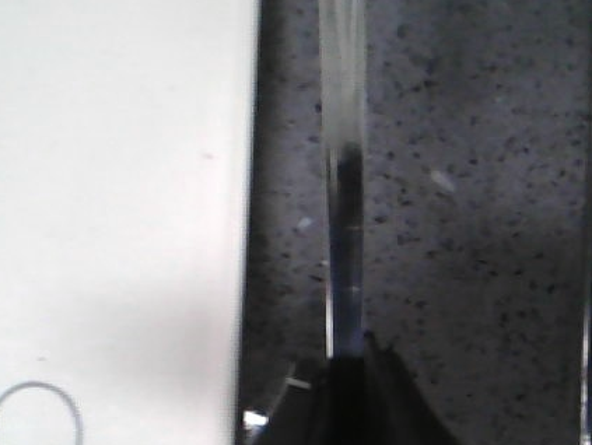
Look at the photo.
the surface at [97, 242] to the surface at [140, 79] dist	0.043 m
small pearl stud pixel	Not in this picture
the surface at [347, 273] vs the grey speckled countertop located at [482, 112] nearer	The surface at [347, 273]
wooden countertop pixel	No wooden countertop in view
